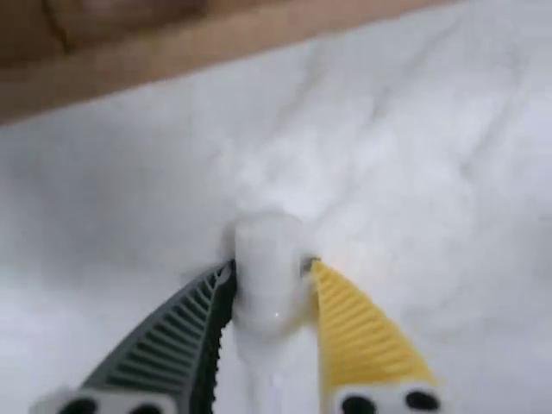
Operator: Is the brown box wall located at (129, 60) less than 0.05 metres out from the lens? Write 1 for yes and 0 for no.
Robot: 0
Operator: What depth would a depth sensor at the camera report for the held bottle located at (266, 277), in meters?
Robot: 0.118 metres
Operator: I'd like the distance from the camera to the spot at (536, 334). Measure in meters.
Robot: 0.144 metres
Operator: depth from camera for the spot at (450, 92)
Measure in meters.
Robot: 0.108 metres
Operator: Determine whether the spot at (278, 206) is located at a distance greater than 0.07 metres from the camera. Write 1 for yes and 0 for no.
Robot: 1
